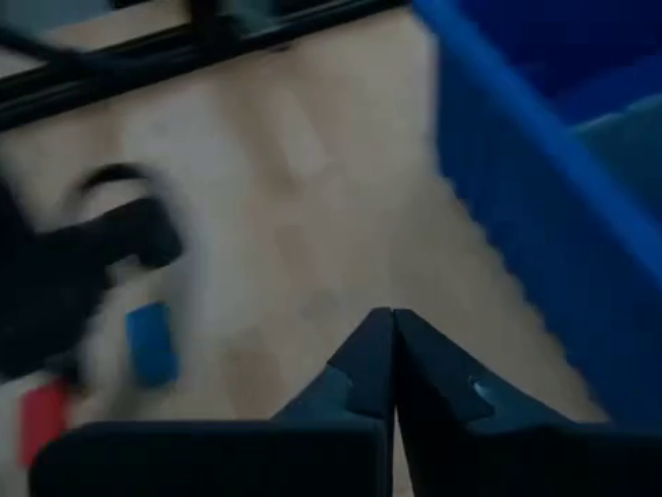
If the goal is to get the blue block seen at 155,359 nearer the photo's vertical midline, should I tap its right or left side?
Answer:
Left
Suppose two copies of the blue block seen at 155,359 slid sideways at the same speed in opposite directions. Which way, left or right, is the one that exits the photo first going?
Answer:
Left
